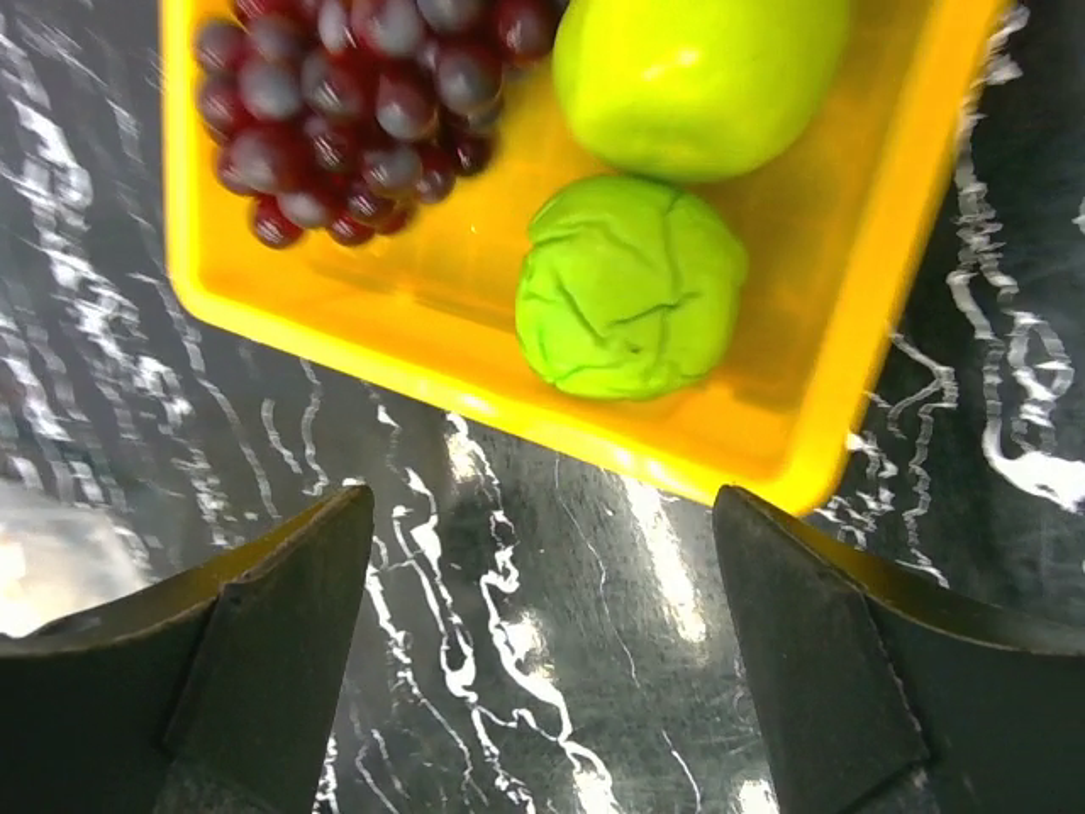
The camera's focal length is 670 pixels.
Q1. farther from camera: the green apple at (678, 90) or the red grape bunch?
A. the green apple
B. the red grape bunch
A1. B

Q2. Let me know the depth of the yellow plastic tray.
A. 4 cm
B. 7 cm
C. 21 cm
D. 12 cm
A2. C

